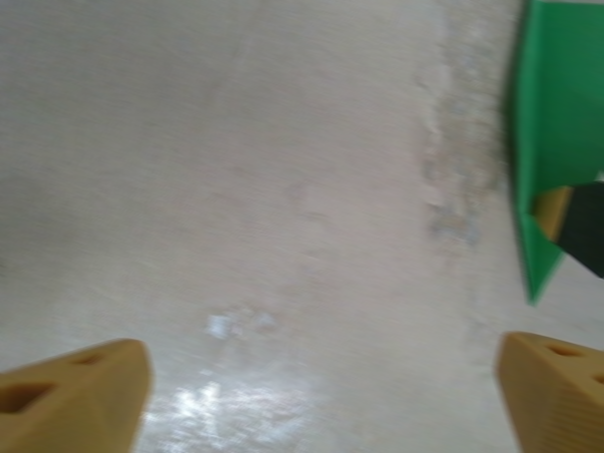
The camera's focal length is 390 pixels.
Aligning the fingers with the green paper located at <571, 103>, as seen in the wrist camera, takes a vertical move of 2.3 cm up.
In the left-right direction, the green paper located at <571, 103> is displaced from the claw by 16.5 cm right.
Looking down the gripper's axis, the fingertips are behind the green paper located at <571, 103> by 19.1 cm.
